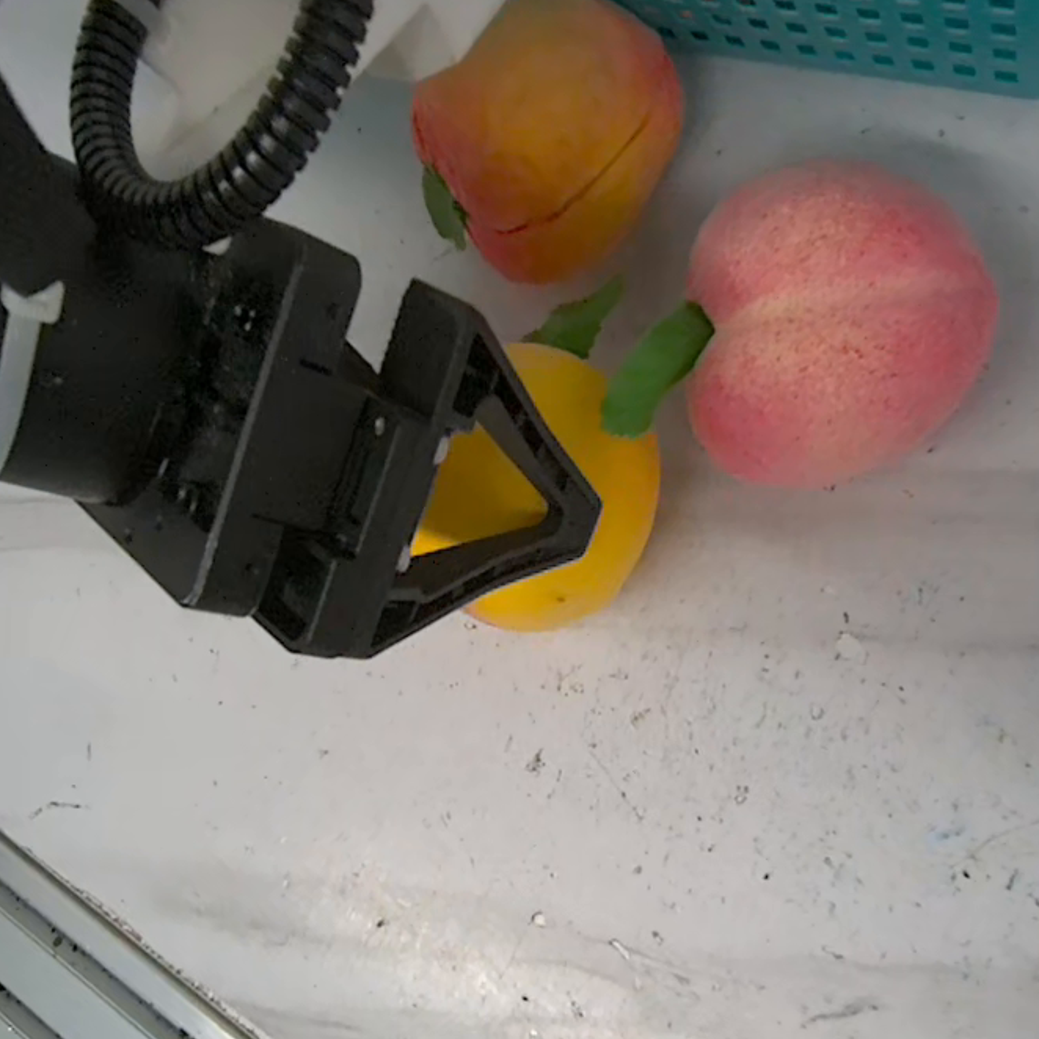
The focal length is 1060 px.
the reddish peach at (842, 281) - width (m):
0.064
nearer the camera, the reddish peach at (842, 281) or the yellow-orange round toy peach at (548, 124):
reddish peach
